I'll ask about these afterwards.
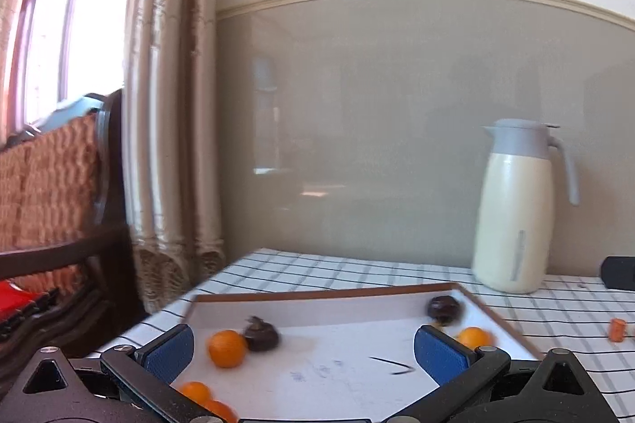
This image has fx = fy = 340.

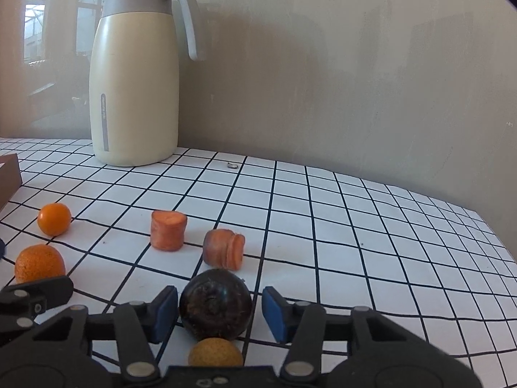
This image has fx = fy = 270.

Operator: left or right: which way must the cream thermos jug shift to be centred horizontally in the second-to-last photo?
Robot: Left
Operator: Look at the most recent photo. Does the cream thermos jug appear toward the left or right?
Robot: Left
